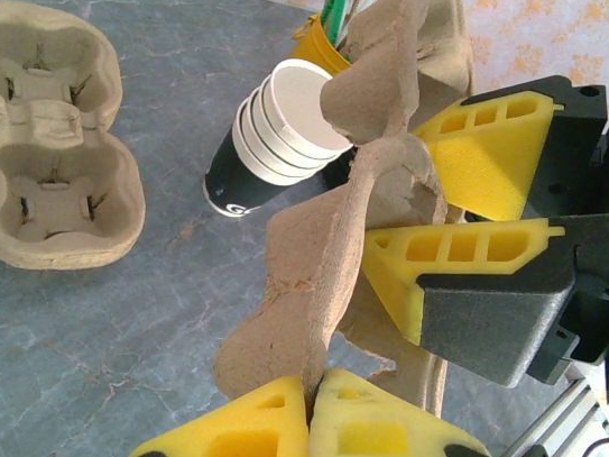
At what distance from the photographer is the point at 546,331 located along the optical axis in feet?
0.38

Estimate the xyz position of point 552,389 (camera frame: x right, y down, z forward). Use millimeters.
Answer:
(387, 250, 673)

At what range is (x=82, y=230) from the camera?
34.2 cm

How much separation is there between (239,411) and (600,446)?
836 millimetres

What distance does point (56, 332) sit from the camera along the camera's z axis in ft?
1.09

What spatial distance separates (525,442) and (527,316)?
59.3 centimetres

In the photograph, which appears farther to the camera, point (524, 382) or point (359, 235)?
point (524, 382)

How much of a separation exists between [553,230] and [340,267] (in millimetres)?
62

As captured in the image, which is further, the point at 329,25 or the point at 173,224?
the point at 329,25

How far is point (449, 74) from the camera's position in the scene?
0.17 metres

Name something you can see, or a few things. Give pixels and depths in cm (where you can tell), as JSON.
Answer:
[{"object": "dark band", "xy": [233, 176]}, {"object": "moulded pulp cup carrier", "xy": [340, 243], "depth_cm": 9.8}]

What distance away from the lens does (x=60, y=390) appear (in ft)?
1.05

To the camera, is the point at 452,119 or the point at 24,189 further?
the point at 24,189

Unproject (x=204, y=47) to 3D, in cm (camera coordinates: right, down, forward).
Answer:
(-12.2, -22.1, 54.2)

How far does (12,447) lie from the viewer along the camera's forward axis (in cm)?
29.1

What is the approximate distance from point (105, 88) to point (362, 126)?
283 mm

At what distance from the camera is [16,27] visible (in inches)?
13.59

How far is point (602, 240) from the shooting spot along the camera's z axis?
107 mm
